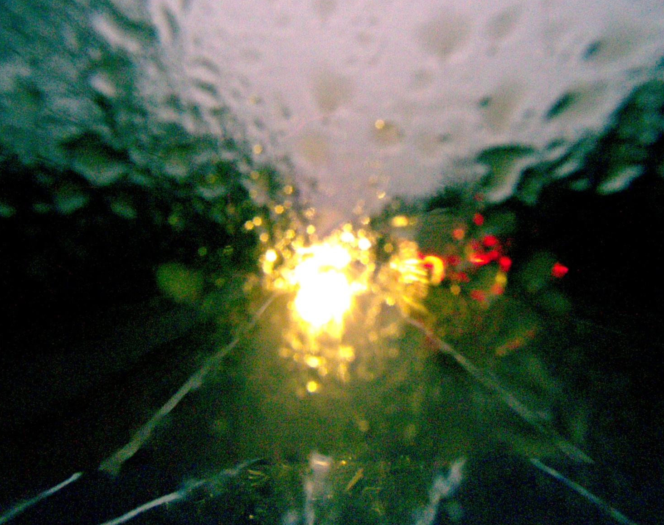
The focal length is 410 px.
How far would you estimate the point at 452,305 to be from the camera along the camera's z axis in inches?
404

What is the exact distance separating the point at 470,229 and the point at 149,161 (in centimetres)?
2399

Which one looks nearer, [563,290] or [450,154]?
[563,290]

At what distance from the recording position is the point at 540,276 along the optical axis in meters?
23.5

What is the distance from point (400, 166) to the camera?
111 ft

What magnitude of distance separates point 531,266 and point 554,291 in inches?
194

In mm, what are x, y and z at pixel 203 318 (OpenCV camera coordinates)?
(-3377, 1470, 10816)

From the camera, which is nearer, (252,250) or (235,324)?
(235,324)

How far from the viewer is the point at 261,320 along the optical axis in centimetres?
973

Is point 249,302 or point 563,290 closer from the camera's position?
point 249,302

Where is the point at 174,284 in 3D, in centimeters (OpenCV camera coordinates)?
(-934, 128, 2426)

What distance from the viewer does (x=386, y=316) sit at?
9838 mm

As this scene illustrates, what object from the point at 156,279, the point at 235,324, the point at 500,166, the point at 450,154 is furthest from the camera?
the point at 450,154

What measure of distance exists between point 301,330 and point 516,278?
5574 millimetres

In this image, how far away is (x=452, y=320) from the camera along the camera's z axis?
9.26 metres

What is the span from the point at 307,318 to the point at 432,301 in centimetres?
373

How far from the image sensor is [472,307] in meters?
10.0

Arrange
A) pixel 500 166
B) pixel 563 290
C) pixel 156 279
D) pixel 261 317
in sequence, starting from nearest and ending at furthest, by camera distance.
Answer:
pixel 261 317 → pixel 563 290 → pixel 156 279 → pixel 500 166

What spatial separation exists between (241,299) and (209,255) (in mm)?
21860

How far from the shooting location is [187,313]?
12131 millimetres

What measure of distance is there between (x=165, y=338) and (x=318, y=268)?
15.4 metres

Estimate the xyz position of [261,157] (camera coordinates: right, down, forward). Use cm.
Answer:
(-938, -1380, 5383)

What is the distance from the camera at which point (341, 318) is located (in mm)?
9590
